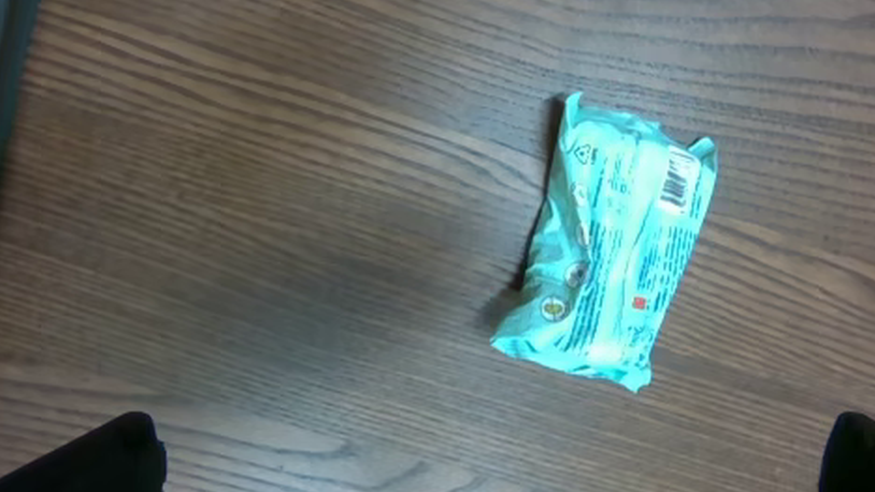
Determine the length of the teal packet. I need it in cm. 12.0 cm
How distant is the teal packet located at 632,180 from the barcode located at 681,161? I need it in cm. 2.5 cm
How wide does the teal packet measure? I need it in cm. 6.7 cm
